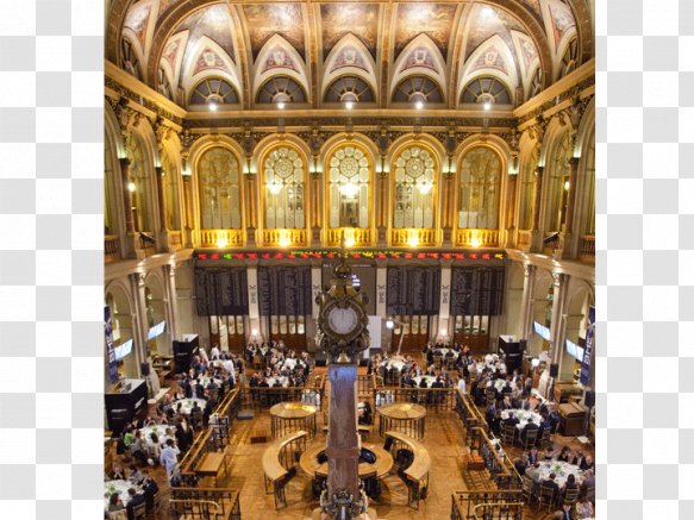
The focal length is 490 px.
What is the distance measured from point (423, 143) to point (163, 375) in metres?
14.1

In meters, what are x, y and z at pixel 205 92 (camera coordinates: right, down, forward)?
(-6.03, -7.14, 20.79)

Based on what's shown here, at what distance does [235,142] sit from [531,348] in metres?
15.1

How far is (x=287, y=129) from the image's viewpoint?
68.1 ft

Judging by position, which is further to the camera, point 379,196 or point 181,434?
point 379,196

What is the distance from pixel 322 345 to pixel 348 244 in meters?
13.9

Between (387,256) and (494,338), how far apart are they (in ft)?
20.9

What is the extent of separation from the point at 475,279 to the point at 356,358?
1501cm

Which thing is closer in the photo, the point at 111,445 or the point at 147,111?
the point at 111,445

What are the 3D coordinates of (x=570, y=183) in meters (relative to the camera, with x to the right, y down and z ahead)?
(7.32, -2.49, 15.88)

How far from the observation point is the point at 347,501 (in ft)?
25.5

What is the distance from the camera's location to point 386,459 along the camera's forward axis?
36.1 ft

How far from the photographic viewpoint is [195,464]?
37.0ft

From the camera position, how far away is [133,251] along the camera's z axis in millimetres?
16139

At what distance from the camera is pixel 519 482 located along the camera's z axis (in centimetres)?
1075

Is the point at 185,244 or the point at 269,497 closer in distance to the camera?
the point at 269,497

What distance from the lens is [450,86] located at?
2059cm

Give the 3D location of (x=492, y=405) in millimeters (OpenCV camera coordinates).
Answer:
(4260, 4261, 14261)

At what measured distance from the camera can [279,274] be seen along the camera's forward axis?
2168 cm

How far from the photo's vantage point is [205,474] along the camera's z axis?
10934mm

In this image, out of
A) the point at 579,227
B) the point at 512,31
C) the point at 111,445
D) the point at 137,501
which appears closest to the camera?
the point at 137,501

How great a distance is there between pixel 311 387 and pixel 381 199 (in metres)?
8.84

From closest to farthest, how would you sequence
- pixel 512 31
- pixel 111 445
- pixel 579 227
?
pixel 111 445 < pixel 579 227 < pixel 512 31
